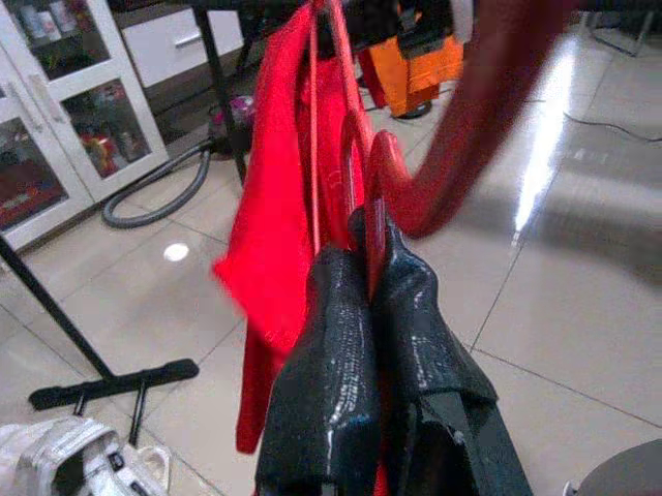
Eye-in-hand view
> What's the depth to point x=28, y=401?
95.2 centimeters.
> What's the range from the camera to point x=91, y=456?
76.5 centimeters.
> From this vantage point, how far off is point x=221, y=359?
101.3 centimeters.
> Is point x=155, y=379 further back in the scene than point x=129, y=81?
Nope.
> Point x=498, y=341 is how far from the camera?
98.7 centimeters.
